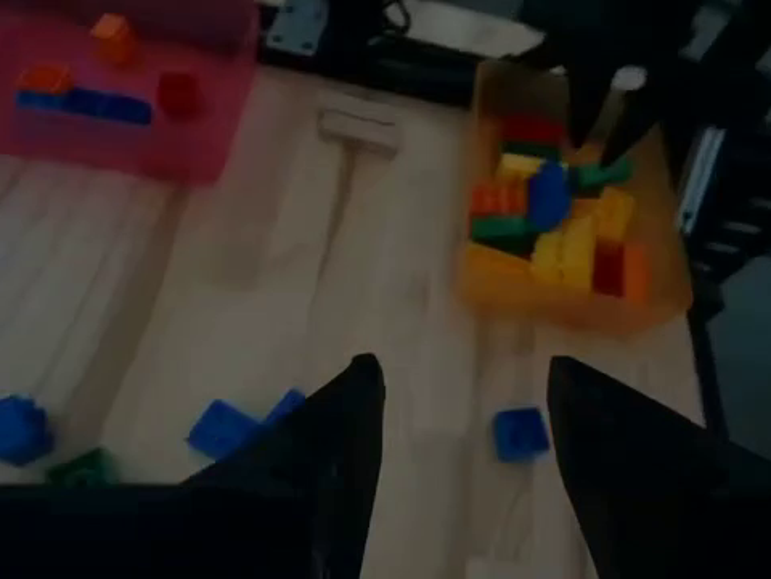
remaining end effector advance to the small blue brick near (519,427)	22.1 centimetres
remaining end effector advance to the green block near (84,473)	15.4 centimetres
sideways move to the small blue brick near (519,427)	Right: 5.7 centimetres
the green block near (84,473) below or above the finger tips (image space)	Below
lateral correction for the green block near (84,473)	Left
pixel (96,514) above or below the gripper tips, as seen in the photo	Below
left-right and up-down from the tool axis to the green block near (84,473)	Left: 21.3 centimetres / down: 14.9 centimetres
